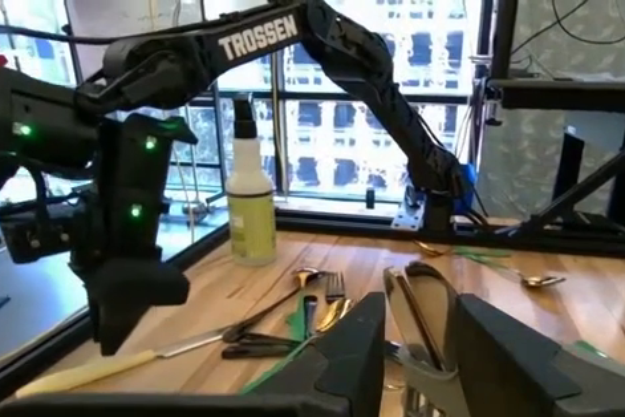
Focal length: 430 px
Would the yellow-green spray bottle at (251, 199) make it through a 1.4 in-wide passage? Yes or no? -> No.
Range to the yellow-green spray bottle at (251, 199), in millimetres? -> Approx. 639 mm.
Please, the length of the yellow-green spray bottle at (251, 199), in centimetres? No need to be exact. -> Approx. 25 cm.
